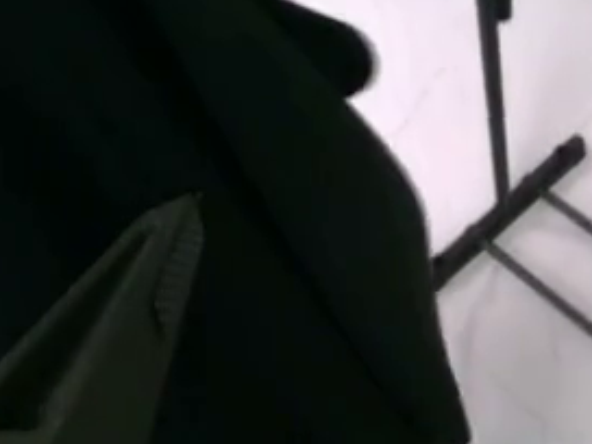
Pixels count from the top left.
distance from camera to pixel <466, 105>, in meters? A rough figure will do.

1.4 m

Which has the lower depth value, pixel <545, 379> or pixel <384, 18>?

pixel <545, 379>

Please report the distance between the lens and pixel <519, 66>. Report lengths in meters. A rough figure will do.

1.4 m

